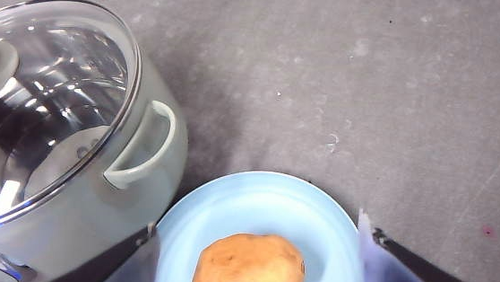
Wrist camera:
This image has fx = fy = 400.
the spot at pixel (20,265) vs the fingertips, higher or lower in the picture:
lower
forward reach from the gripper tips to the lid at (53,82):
315 mm
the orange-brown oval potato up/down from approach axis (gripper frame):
down by 116 mm
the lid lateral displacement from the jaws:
left by 219 mm
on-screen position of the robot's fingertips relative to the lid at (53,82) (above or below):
below
